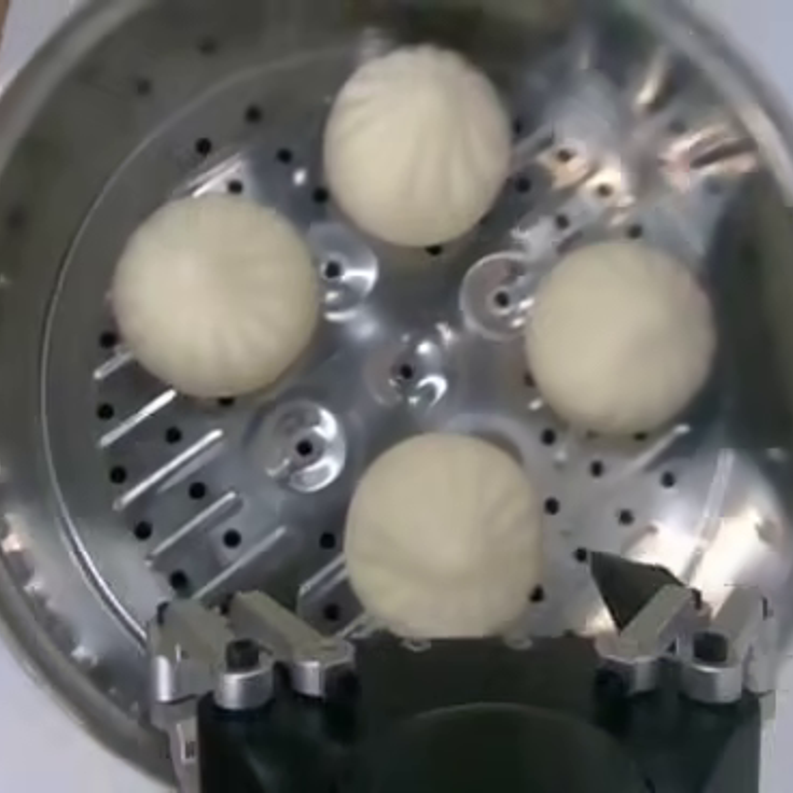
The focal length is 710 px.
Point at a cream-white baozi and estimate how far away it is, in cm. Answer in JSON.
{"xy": [416, 138], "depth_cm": 25.7}
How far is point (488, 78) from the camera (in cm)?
29.9
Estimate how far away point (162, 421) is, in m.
0.278
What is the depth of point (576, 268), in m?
0.267
